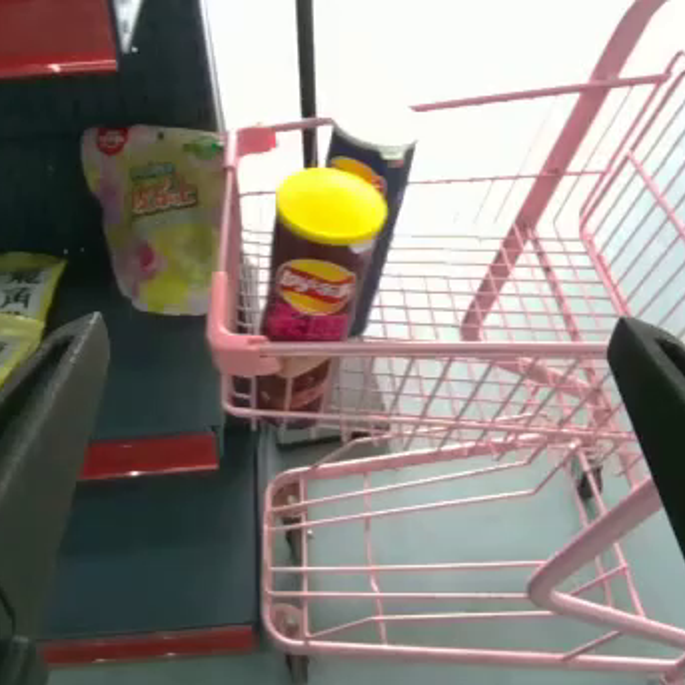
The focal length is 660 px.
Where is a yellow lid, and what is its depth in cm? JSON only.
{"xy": [332, 206], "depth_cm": 39.4}
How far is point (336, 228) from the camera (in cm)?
38.3
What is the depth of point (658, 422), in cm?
10.5
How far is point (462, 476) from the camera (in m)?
1.180
